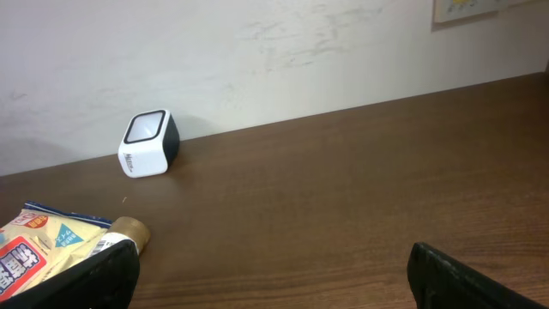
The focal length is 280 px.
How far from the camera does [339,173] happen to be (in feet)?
1.37

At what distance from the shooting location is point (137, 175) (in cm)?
52.9

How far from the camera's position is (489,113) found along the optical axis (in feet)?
1.58

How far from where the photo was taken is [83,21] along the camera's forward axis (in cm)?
52.6

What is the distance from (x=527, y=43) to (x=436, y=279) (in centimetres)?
70.4

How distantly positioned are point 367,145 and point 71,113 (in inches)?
24.92

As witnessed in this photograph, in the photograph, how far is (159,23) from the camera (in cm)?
52.8

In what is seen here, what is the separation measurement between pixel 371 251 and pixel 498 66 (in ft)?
1.77

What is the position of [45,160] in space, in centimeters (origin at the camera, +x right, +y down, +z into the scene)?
(-55.8, 1.8, 67.7)

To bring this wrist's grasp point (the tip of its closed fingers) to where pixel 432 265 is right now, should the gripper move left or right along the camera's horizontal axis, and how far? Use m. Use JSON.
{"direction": "right", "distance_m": 0.047}

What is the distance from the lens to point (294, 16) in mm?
523

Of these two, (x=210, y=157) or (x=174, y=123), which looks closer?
(x=210, y=157)

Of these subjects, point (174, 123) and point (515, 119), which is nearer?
point (515, 119)

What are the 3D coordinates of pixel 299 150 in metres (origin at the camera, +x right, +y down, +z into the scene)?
(0.050, -0.005, 0.500)

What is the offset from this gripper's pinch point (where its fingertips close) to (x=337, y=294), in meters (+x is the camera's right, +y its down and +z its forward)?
(0.061, 0.096, 0.162)

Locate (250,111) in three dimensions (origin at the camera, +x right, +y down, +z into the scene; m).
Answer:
(-0.049, -0.094, 0.618)

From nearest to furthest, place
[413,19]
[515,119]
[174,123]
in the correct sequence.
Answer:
[515,119]
[413,19]
[174,123]

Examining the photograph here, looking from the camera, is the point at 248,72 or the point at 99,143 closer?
the point at 248,72

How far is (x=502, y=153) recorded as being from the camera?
384mm

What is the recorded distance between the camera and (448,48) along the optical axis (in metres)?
0.55

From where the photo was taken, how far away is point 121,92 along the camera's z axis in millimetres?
595

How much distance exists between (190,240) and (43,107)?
52.1 cm

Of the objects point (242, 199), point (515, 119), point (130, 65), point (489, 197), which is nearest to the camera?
point (489, 197)

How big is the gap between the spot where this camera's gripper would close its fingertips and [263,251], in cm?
23.6

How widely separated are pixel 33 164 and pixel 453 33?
0.99 m

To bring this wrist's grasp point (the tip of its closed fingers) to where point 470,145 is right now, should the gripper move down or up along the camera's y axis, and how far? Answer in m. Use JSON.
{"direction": "up", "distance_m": 0.047}

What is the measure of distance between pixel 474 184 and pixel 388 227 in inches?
5.21
